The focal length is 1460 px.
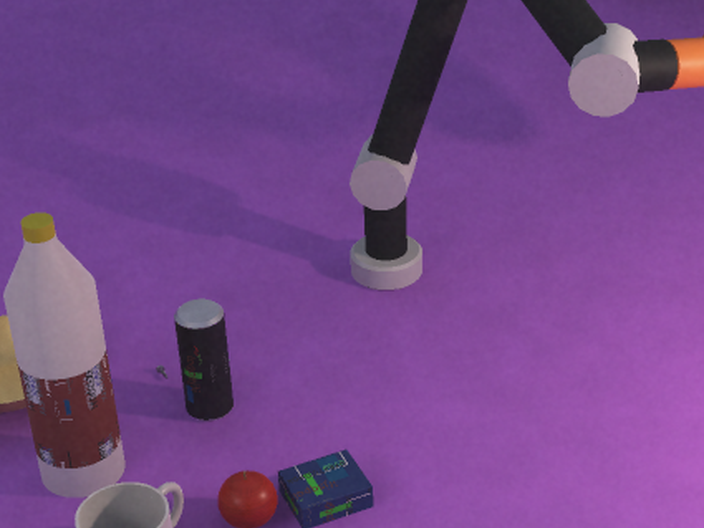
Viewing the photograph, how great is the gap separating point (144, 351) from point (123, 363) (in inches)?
1.23

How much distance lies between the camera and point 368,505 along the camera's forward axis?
149.0 cm

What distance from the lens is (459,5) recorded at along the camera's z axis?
1.622 meters

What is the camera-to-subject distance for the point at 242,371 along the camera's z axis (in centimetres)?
169.7

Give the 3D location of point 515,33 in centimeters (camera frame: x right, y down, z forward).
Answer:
(27.7, -38.9, 245.7)

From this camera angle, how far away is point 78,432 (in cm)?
148.2

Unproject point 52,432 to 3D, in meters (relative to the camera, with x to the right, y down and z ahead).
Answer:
(-0.302, 0.170, 1.481)

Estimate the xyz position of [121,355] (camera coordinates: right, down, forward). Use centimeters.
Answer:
(-27.2, 10.8, 173.4)

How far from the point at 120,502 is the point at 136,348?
0.345 meters

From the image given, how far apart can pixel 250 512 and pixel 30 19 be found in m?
1.393

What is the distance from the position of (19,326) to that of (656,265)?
833 mm

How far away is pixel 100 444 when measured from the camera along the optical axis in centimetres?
150.3

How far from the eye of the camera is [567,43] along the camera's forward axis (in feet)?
4.831

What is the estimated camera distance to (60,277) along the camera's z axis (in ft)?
4.599

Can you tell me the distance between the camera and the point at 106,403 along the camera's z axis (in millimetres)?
1493

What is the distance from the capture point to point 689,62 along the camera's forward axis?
4.864 ft
